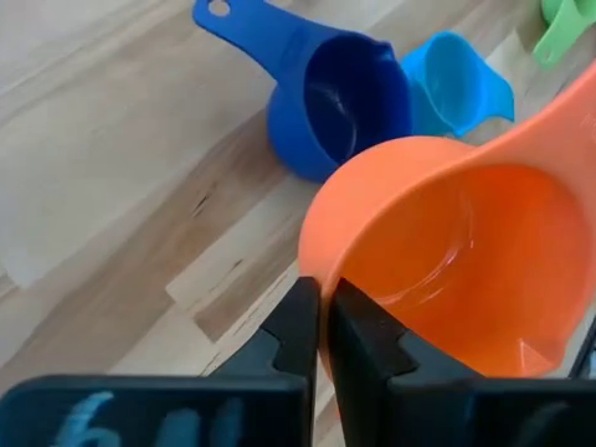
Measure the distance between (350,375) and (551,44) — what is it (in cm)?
46.7

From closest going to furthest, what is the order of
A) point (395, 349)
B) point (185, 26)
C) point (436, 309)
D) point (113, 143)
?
point (395, 349) → point (436, 309) → point (113, 143) → point (185, 26)

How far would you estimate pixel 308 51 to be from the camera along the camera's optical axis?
210 millimetres

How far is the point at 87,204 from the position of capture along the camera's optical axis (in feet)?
0.658

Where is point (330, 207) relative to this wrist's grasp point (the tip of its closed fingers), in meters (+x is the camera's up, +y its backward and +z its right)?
(0.024, -0.002, 0.002)

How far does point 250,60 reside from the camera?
253mm

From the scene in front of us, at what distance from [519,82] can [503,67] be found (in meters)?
0.028

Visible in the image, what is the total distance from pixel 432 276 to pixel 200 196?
14.1 cm

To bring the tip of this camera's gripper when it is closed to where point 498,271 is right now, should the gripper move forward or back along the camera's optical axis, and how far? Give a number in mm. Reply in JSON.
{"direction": "forward", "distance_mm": 22}

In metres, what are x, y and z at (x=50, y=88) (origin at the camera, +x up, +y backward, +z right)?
(0.067, -0.195, -0.123)

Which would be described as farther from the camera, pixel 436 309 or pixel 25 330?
pixel 25 330

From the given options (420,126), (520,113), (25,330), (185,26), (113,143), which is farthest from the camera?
(520,113)

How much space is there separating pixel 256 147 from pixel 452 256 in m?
0.148

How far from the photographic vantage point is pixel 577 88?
0.088 metres

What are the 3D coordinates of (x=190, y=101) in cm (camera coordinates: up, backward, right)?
(7.1, -23.2, -6.2)

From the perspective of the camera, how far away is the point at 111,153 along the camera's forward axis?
0.208 m

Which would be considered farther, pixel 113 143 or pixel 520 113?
pixel 520 113

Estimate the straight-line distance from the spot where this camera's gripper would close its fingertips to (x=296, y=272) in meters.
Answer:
0.153

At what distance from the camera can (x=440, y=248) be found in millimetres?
141

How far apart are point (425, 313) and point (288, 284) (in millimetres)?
128

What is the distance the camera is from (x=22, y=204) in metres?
0.186

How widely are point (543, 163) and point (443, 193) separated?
0.136 ft

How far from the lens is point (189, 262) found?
22.6 centimetres

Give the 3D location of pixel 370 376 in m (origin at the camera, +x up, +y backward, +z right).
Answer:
(-0.025, -0.066, 0.012)

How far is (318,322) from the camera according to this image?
0.271ft

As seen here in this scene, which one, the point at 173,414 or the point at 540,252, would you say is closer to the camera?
the point at 173,414

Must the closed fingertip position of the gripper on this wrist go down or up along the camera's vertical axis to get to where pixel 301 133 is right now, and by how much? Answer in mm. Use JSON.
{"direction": "up", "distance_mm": 68}
